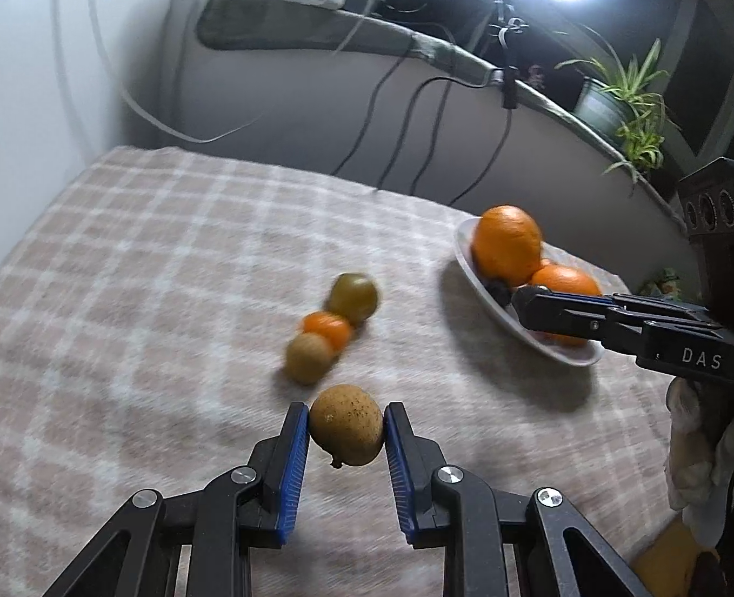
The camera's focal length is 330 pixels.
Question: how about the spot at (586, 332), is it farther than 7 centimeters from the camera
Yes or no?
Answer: Yes

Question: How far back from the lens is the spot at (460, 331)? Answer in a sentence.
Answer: The camera is 24 centimeters from the spot at (460, 331).

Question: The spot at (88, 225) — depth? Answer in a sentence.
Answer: I'd say 19 centimeters.

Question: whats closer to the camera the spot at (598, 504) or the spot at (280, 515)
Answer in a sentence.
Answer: That would be the spot at (280, 515).

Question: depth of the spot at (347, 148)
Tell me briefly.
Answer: 46 centimeters or so.

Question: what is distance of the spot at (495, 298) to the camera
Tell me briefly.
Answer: 26 centimeters, roughly.

